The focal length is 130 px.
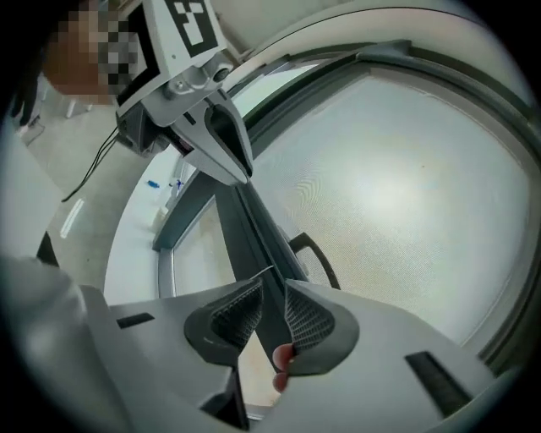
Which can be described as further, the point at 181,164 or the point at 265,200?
the point at 181,164

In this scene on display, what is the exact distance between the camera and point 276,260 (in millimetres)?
212

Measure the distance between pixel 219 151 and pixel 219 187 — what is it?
326 millimetres

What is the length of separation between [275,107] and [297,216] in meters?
0.411

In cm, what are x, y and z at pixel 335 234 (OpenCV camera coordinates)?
(12.4, 3.6, 23.9)

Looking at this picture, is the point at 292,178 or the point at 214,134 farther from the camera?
the point at 292,178

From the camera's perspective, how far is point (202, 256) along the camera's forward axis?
491mm

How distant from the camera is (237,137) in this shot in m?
0.144

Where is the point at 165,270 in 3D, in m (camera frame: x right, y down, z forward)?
(-0.590, 0.291, 0.542)

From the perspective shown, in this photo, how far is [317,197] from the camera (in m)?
0.286

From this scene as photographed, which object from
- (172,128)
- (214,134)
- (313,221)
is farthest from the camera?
(313,221)

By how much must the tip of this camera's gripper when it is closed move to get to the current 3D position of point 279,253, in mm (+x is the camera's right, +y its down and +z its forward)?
(18, 10, 110)

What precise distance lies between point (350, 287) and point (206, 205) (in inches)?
24.23

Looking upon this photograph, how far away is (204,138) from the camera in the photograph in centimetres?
8.8

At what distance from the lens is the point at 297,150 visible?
1.212 ft

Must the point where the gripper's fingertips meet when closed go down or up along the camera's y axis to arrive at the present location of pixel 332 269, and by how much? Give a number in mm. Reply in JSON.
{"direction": "down", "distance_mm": 45}

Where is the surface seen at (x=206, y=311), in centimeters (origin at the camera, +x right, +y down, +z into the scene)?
(-3.5, 4.9, 5.3)

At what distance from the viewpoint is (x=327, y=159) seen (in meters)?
0.302

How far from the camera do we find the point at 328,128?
33.3 centimetres

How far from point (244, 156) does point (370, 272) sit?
27.5cm

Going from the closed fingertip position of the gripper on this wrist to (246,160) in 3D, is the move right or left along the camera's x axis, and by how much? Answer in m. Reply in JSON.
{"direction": "left", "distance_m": 0.028}

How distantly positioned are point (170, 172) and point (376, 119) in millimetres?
1616

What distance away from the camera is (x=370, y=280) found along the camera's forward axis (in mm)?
177

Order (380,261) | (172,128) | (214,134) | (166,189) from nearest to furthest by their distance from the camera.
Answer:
1. (172,128)
2. (214,134)
3. (380,261)
4. (166,189)

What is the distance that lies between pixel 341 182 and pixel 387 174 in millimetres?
106

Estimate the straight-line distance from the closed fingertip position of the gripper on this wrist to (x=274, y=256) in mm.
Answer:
112

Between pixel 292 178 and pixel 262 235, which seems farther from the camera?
pixel 292 178
